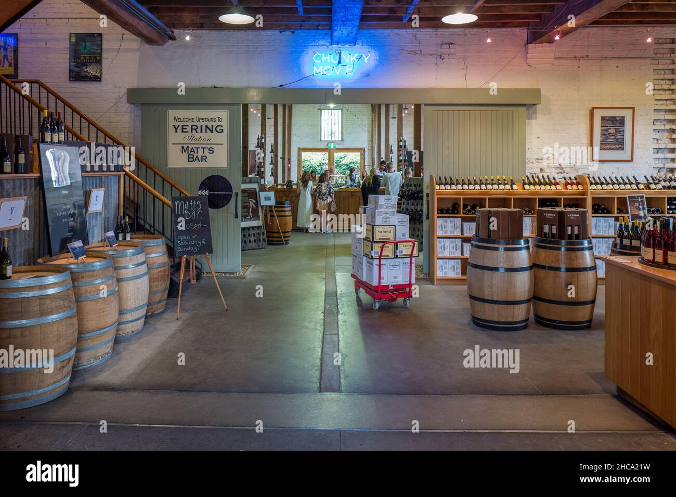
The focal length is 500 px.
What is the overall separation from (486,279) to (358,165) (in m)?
14.0

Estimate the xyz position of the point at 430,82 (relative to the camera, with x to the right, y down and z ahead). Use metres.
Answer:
(1.49, -2.68, 8.15)

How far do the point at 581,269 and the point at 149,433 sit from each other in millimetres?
4103

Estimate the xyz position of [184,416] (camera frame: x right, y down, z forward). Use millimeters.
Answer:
(-963, 1054, 3160)

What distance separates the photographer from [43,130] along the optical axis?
5.22 m

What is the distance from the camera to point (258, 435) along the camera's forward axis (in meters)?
2.91

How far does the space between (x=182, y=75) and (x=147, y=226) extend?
98.4 inches

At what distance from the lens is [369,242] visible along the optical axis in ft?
19.9

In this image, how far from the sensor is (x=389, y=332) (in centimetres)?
508

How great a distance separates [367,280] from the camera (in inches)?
243

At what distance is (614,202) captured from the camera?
299 inches

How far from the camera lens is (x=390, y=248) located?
593cm

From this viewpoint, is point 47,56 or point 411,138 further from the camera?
point 411,138

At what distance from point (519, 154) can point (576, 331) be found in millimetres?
3910

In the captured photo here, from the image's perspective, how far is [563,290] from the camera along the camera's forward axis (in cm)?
500

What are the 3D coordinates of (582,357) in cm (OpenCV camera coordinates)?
(209, 93, 432)

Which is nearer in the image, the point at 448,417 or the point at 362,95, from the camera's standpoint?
the point at 448,417

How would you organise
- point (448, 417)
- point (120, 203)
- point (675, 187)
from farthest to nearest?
1. point (675, 187)
2. point (120, 203)
3. point (448, 417)

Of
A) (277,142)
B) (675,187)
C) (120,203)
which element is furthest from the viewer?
(277,142)

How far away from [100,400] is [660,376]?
3.54 metres

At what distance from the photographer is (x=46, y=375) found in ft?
10.7

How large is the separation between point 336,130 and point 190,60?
35.0 feet

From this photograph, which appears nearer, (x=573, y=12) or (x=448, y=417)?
(x=448, y=417)
